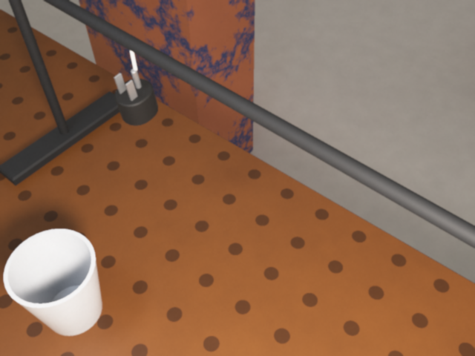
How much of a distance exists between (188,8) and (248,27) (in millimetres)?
277

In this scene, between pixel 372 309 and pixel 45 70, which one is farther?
pixel 45 70

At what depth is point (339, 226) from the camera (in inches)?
20.71

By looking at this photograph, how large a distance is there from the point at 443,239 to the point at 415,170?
0.277 meters

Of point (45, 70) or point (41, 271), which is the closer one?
point (41, 271)

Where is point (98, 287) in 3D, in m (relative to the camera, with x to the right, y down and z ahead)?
(-0.117, 0.092, 0.441)

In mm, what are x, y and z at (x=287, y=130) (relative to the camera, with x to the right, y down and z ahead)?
(30, -29, 318)

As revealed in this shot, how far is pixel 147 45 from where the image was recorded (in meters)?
0.371

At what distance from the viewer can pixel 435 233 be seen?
5.319 ft

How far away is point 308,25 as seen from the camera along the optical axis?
232.4 centimetres

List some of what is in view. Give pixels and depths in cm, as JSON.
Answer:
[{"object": "charger", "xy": [135, 99], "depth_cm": 40.7}]

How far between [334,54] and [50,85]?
180.1 cm

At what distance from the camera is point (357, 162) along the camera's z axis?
29.9cm

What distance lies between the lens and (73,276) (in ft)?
1.555

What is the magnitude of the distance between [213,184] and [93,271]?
0.187 meters

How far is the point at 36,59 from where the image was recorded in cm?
51.5

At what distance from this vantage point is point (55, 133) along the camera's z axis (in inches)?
23.54
